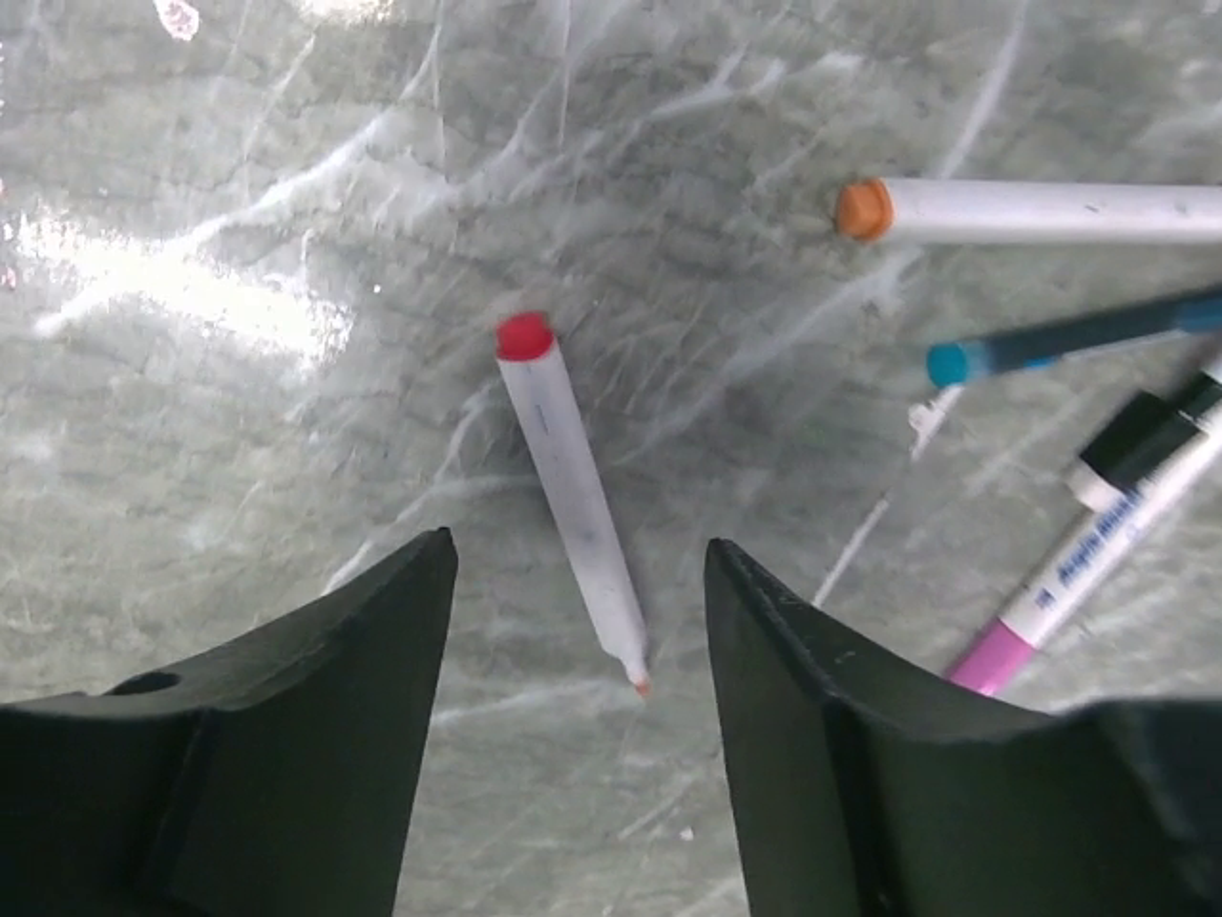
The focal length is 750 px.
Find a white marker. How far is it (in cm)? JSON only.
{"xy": [531, 371], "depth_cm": 16.4}
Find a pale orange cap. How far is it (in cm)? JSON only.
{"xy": [863, 205], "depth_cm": 14.9}
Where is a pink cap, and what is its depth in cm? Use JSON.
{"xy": [999, 654], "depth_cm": 21.9}
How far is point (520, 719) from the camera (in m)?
0.214
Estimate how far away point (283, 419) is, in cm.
16.1
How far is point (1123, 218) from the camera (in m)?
0.158
